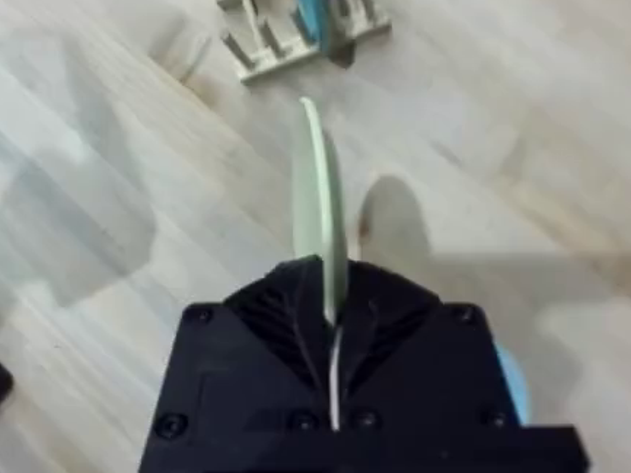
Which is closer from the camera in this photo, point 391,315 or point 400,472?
point 400,472

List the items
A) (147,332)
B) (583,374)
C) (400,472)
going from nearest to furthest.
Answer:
(400,472) → (583,374) → (147,332)

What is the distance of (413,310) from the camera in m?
0.152

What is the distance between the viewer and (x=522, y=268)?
392 mm

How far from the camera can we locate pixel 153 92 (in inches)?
17.87

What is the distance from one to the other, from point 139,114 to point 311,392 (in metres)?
0.391

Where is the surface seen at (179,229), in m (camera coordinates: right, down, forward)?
(-0.112, -0.006, 0.445)

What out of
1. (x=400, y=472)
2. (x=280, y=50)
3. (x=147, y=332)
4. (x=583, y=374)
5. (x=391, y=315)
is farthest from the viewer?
(x=147, y=332)

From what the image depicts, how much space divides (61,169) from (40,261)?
0.269 feet

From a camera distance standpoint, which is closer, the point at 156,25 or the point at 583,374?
the point at 583,374

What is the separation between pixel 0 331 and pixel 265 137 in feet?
0.950

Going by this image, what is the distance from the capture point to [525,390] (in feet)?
1.256

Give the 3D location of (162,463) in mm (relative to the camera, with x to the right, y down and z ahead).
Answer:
(-29, 43, 101)

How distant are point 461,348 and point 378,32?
0.336 metres

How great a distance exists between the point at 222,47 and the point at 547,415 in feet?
1.258

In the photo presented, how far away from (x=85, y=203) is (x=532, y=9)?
39.3cm

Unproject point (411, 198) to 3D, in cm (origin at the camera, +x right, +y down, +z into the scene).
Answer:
(7.4, -2.9, 40.9)

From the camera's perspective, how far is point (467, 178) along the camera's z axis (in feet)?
1.316

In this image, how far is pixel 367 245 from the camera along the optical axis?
1.359ft

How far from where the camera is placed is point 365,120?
0.418m

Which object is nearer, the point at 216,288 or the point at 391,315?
the point at 391,315

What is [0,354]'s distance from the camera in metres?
0.472

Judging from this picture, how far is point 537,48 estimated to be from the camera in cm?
39.4
